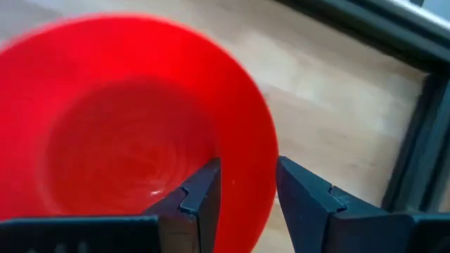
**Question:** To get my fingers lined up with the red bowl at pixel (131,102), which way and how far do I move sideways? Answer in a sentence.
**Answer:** With respect to the gripper tips, the lateral displacement of the red bowl at pixel (131,102) is 0.069 m left.

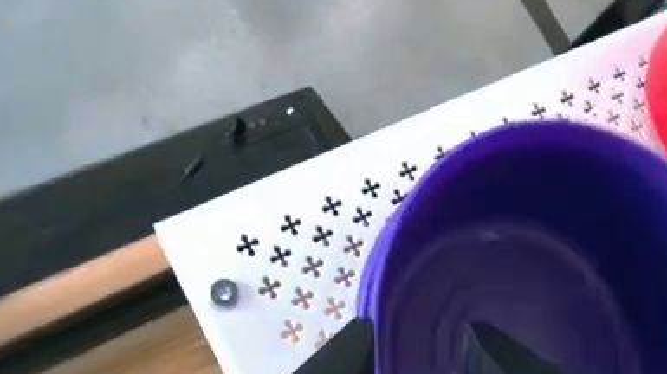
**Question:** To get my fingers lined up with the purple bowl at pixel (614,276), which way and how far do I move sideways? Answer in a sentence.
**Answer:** With respect to the gripper tips, the lateral displacement of the purple bowl at pixel (614,276) is 0.068 m right.

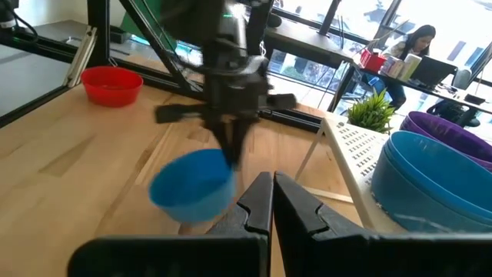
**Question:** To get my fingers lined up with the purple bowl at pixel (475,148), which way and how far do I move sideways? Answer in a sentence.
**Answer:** With respect to the gripper tips, the lateral displacement of the purple bowl at pixel (475,148) is 0.294 m right.

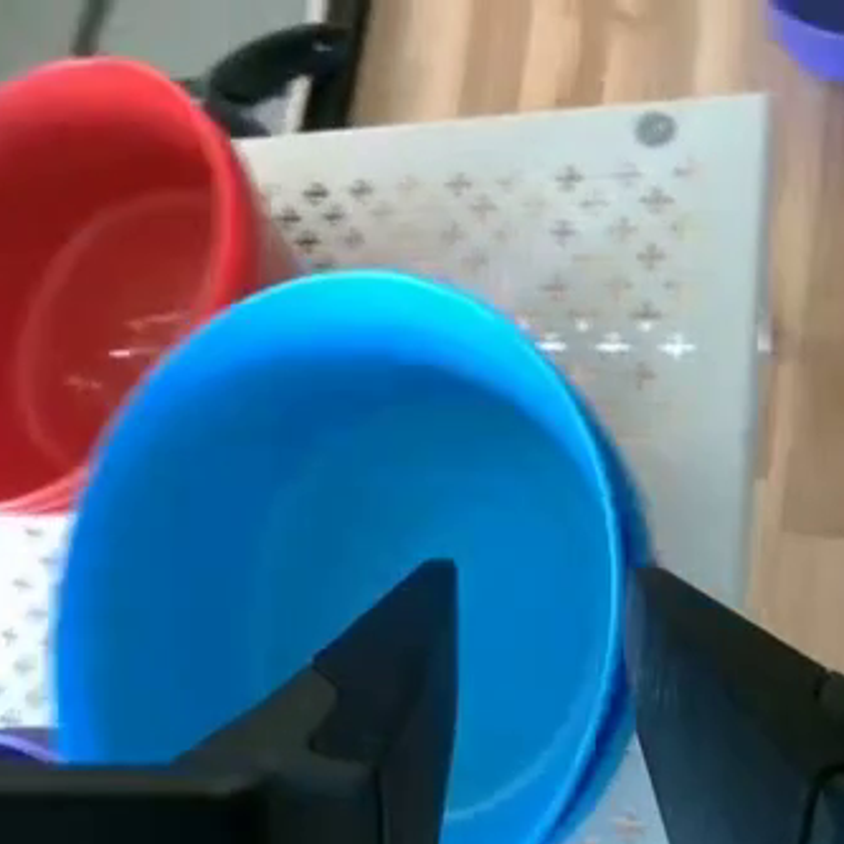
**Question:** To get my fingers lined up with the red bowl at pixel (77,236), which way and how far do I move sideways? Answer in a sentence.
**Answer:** With respect to the gripper tips, the lateral displacement of the red bowl at pixel (77,236) is 0.127 m left.

